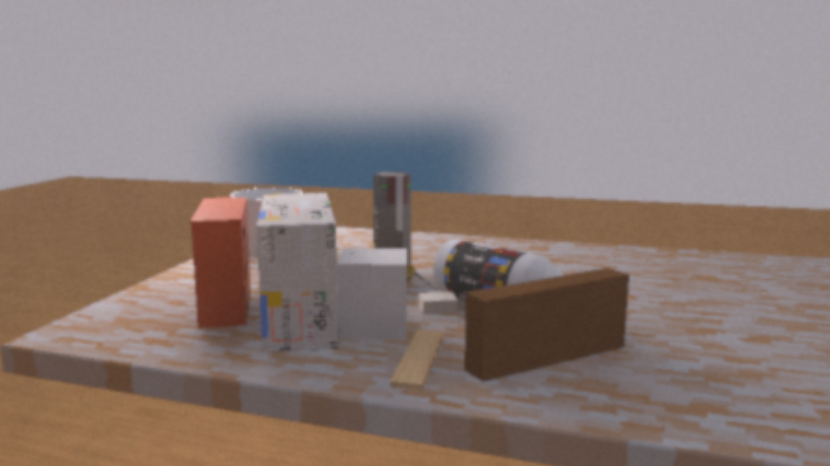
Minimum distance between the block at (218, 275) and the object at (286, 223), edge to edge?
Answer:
0.019 metres
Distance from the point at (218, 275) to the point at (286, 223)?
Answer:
0.122 metres
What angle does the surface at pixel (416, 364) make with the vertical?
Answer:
89°
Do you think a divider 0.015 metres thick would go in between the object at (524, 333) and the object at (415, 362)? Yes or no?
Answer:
Yes
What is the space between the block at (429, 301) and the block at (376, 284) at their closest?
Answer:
0.018 metres
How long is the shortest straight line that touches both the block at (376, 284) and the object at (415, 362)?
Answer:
0.009 metres
